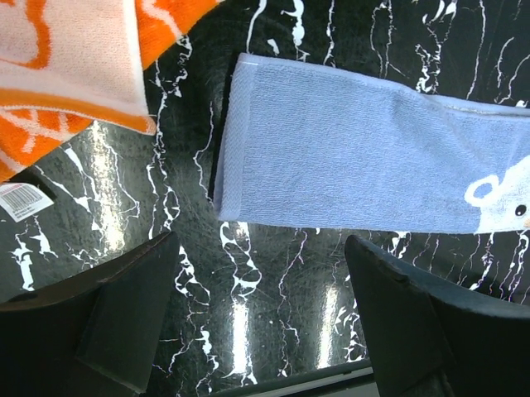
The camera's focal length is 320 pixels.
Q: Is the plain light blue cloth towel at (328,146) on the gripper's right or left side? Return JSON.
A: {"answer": "right"}
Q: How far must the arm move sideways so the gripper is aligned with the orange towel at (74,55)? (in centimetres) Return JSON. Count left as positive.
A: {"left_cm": 10.7}
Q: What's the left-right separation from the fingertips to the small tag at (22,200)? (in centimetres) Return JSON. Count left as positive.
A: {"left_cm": 16.0}
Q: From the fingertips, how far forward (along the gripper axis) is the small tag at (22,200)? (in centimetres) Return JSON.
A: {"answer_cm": 5.4}
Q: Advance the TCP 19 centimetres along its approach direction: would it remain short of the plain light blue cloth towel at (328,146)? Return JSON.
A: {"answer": false}
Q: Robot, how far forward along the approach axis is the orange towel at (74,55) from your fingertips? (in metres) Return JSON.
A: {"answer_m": 0.097}
